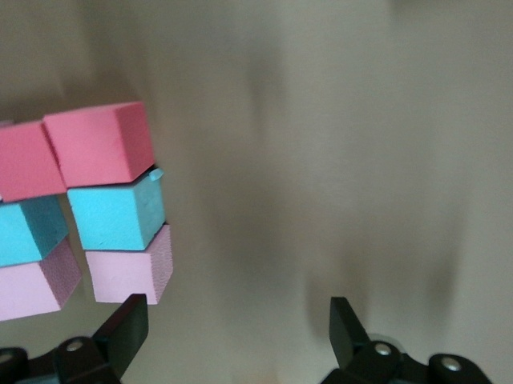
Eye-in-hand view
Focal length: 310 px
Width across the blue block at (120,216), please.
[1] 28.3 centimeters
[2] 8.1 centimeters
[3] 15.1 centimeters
2

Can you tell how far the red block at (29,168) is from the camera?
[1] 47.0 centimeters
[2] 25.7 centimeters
2

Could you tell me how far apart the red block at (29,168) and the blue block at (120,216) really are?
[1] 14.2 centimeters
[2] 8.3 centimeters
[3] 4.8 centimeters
2

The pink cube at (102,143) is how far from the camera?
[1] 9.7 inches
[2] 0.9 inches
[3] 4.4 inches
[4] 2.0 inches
1

